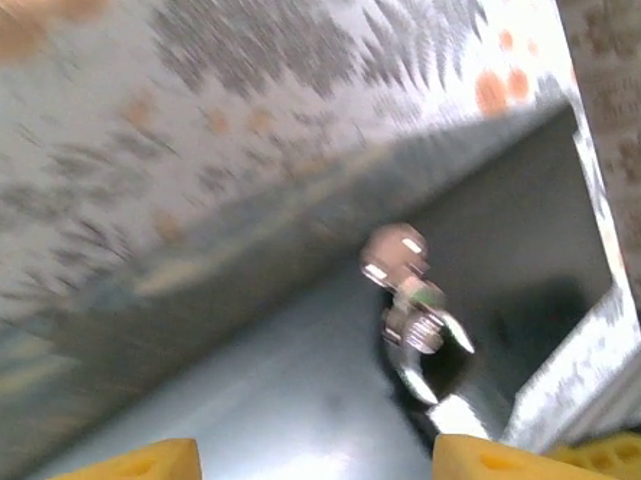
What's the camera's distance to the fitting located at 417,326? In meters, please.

0.166 m

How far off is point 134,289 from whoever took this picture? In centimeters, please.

29.9 cm

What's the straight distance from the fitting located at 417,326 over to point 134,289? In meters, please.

0.185 m

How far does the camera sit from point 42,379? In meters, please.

0.271 m

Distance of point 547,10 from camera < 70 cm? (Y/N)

Y

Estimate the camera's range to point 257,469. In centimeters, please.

14.1 cm

